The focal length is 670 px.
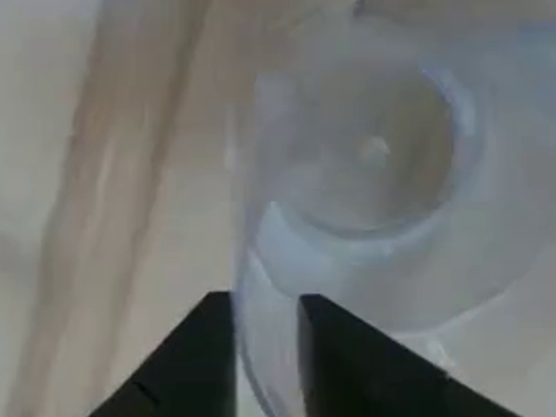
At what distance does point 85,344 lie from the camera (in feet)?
0.595

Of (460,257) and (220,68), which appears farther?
(460,257)

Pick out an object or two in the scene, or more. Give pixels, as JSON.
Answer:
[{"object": "glass", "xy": [499, 192]}]

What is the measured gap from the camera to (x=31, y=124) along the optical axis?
15.8 cm

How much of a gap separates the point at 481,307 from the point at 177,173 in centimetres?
9.4

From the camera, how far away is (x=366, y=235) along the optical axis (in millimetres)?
181

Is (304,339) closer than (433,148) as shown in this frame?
Yes

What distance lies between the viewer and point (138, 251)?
0.568ft

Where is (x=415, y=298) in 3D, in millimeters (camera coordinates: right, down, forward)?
(38, 25, 190)

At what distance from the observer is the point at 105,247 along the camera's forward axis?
6.76 inches

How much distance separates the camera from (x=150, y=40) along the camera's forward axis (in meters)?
0.155

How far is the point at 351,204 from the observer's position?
0.579 ft

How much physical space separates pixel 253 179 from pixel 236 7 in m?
0.043

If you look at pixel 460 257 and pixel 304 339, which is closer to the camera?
pixel 304 339

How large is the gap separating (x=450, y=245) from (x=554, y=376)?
0.188 feet

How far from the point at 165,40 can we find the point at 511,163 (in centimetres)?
9.3

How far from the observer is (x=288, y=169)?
0.171 metres

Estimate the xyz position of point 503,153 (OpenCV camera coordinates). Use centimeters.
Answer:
(5.7, -1.4, 17.6)
